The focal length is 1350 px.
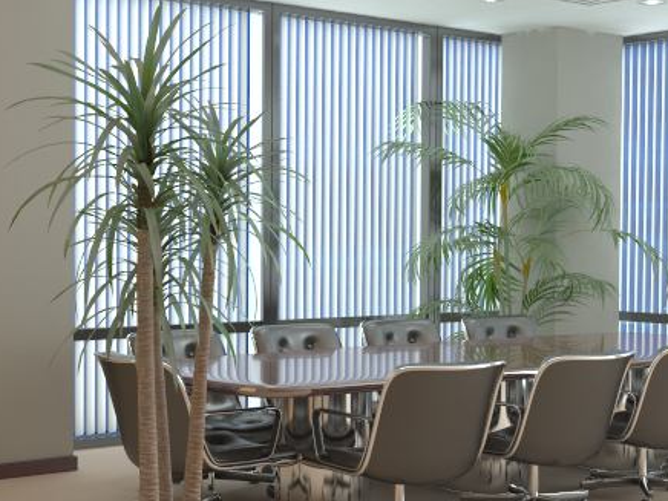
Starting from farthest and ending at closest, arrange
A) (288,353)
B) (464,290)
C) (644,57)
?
(644,57)
(464,290)
(288,353)

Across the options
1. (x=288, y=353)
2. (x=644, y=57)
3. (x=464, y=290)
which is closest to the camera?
(x=288, y=353)

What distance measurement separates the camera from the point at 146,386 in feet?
12.7

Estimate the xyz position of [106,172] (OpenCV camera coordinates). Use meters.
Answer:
(-1.51, -0.52, 8.96)

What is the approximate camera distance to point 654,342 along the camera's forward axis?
8.29 meters

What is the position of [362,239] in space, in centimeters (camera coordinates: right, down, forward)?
(22, -8, 1039)

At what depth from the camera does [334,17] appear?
999 cm

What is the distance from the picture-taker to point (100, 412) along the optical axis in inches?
350

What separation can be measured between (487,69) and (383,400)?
5.99m

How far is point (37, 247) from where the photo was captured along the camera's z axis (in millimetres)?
7764

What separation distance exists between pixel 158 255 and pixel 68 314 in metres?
4.53

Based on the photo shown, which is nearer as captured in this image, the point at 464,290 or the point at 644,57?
the point at 464,290

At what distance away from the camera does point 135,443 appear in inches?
238

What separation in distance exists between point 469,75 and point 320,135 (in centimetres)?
169

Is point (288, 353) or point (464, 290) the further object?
point (464, 290)

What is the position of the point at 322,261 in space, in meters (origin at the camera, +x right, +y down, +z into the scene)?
(-0.09, 0.08, 10.14)

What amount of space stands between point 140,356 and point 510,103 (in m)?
7.52

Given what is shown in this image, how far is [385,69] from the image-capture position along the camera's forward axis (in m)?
10.5

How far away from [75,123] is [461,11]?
3.02 metres

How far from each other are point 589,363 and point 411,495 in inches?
59.1

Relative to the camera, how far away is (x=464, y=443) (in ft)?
19.3

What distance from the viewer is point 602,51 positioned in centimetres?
1092
